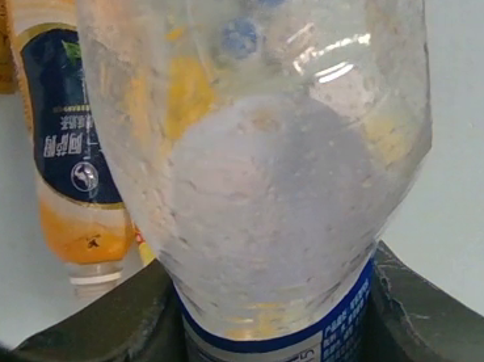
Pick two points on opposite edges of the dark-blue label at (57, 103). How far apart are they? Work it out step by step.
Real span ≈ 10.1 cm
Edge pixels: (39, 35), (83, 201)
Span in the image = √((83 − 39)² + (201 − 35)²) = 172 px
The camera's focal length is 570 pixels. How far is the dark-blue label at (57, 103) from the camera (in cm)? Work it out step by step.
Distance = focal length × real span / span in the image = 570 × 10.1 / 172 = 33.5 cm
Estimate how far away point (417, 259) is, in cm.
32.9
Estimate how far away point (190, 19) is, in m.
0.067
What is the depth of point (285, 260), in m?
0.077
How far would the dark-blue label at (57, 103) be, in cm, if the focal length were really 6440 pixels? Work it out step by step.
Distance = focal length × real span / span in the image = 6440 × 10.1 / 172 = 378.2 cm
